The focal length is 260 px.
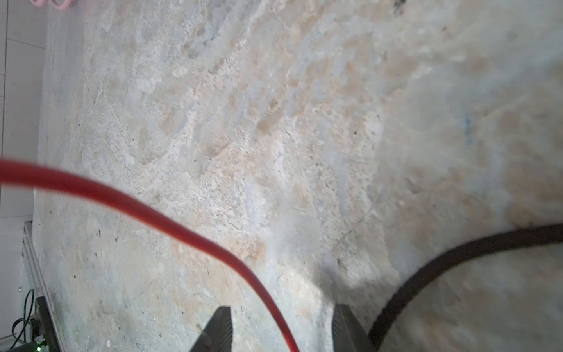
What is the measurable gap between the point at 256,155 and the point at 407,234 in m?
0.075

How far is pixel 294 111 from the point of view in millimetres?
116

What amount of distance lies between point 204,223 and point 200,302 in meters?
0.046

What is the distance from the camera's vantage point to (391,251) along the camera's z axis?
0.300 ft

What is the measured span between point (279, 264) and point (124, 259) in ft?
0.597

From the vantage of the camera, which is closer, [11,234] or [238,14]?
[238,14]

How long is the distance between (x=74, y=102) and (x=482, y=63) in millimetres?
416

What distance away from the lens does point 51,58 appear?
0.412 meters

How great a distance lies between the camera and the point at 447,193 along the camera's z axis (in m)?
0.081

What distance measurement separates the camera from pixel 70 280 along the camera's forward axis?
35.0 centimetres

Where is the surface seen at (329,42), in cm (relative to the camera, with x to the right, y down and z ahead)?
(1.9, -5.0, 10.5)

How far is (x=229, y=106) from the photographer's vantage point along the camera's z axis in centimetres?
14.4

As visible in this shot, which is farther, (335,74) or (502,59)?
(335,74)

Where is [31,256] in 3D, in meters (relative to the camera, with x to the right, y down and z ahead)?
(-0.498, 0.148, 0.526)

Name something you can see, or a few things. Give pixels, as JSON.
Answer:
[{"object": "red strand", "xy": [146, 208]}, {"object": "black strand", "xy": [488, 239]}]

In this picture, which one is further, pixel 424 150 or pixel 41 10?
pixel 41 10

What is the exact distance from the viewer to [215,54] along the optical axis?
0.496 feet

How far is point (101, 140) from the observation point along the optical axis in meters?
0.272
